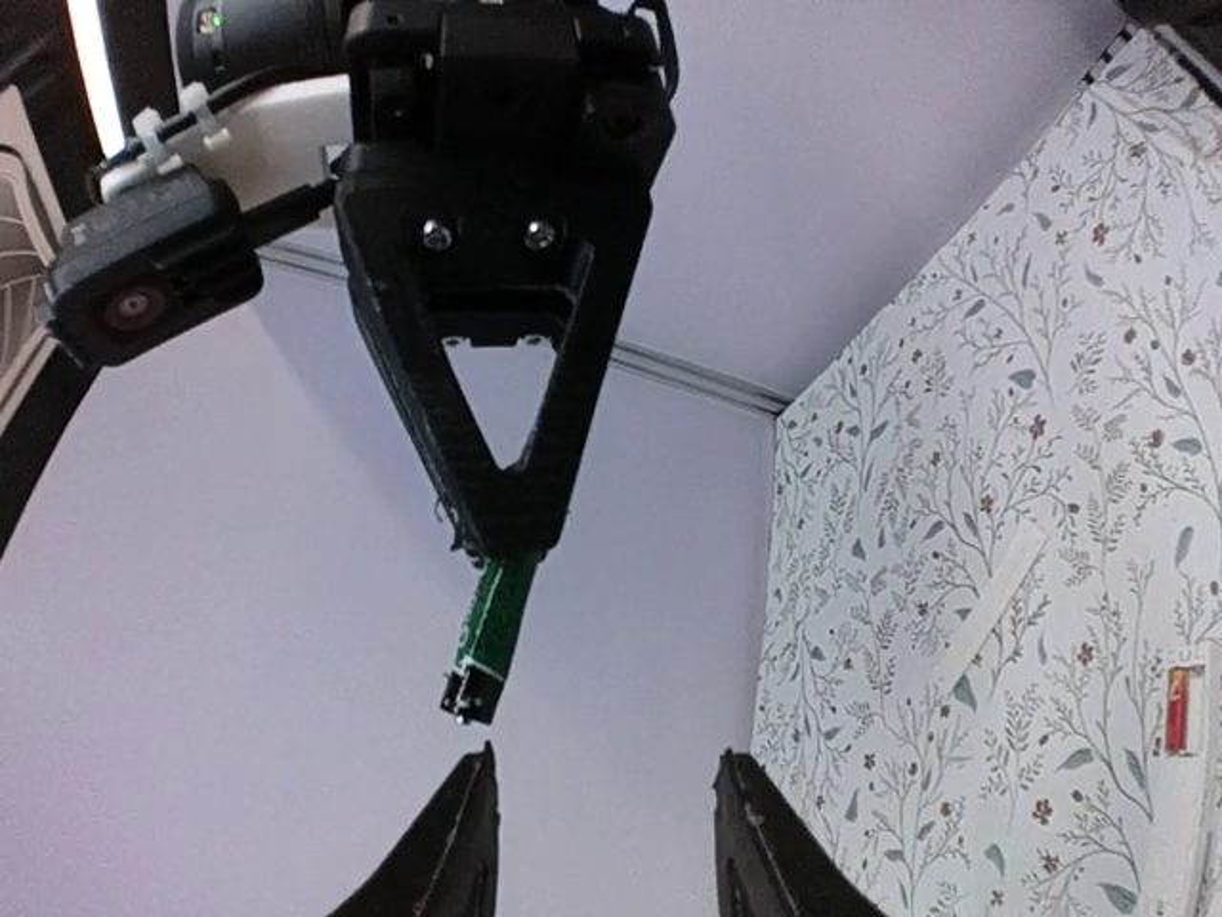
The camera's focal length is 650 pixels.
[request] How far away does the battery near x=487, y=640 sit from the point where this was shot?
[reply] Looks like 11.2cm.
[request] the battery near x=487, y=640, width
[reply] My estimate is 1.0cm.
